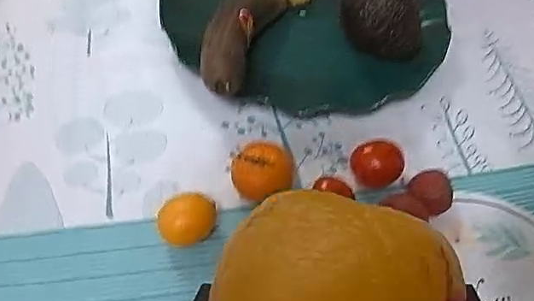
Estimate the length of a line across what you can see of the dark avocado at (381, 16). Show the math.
Real size ≈ 6.1 cm
Edge pixels: (340, 16), (420, 16)
Size in the image = 420 − 340 = 80 px
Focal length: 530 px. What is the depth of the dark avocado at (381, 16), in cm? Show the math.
Depth = focal length × real size / size in the image = 530 × 6.1 / 80 = 40.4 cm
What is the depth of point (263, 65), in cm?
39.2
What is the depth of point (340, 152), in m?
0.368
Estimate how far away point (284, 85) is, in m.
0.380
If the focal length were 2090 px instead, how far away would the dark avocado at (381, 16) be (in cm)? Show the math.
Depth = focal length × real size / size in the image = 2090 × 6.1 / 80 = 159.4 cm
